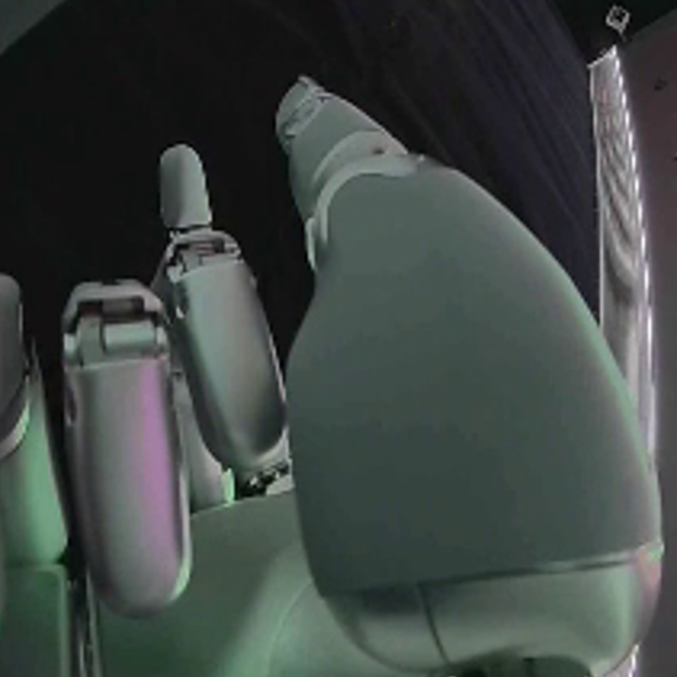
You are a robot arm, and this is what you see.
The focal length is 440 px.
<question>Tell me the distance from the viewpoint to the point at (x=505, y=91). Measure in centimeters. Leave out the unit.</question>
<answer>135</answer>
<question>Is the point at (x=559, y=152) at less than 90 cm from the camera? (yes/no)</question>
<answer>No</answer>
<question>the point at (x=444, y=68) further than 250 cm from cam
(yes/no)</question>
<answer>No</answer>
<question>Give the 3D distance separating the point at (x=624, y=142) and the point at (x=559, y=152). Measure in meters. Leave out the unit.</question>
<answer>0.60</answer>
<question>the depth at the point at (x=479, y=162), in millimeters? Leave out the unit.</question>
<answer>1125</answer>
